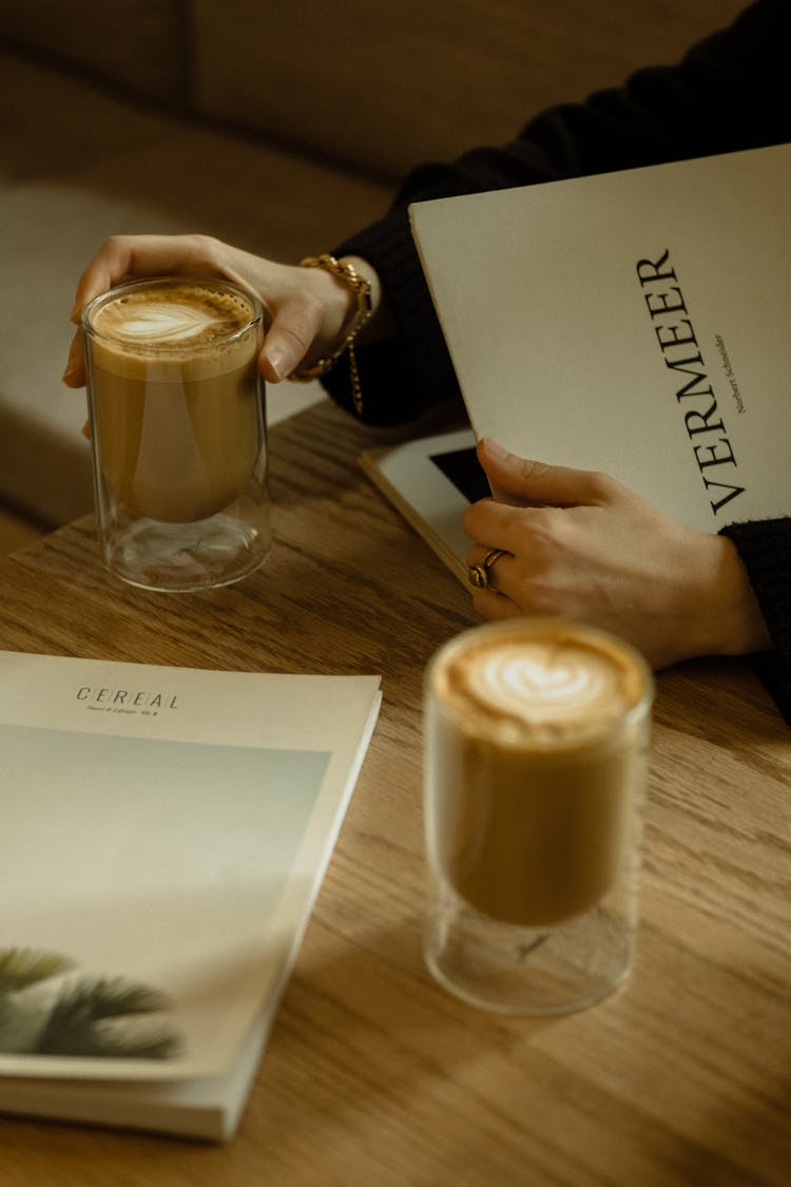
The double-walled glass cup at (535, 812) has a depth from the camera of 60 centimetres.
In camera coordinates, the gold bracelet at (355, 324) has a depth of 94 centimetres.
The overall length of the double-walled glass cup at (535, 812) works out to 12 centimetres.
